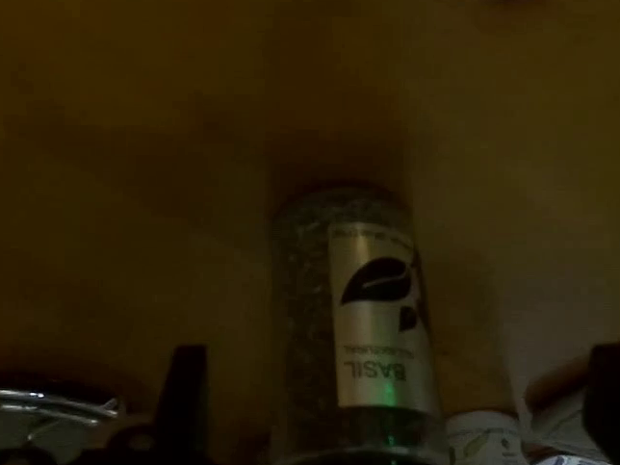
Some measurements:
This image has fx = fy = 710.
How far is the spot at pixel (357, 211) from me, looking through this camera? Around 18.7 cm.
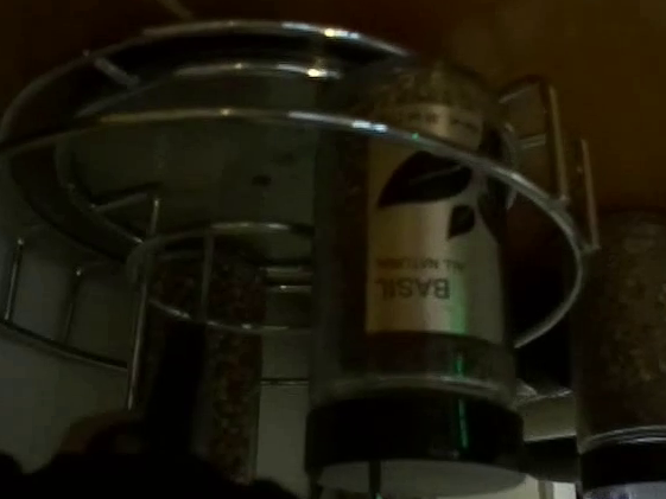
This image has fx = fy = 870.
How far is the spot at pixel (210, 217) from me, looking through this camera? Around 27.0 cm.
